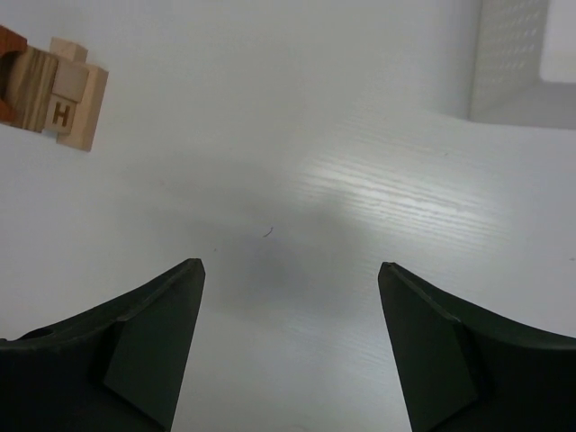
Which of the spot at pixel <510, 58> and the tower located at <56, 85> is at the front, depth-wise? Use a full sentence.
Weighing the spot at pixel <510, 58> against the tower located at <56, 85> for camera distance, the nearer is the spot at pixel <510, 58>.
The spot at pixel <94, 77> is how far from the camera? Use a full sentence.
In this image, the depth of the spot at pixel <94, 77> is roughly 30.6 centimeters.
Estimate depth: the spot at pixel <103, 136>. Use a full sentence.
The photo places the spot at pixel <103, 136> at a depth of 32.1 centimeters.
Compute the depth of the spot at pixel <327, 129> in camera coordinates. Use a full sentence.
The spot at pixel <327, 129> has a depth from the camera of 29.9 centimeters.
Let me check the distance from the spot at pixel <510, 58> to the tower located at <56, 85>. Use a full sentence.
Measured point to point, the spot at pixel <510, 58> and the tower located at <56, 85> are 33.2 centimeters apart.
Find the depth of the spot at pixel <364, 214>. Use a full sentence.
In this image, the depth of the spot at pixel <364, 214> is roughly 30.0 centimeters.
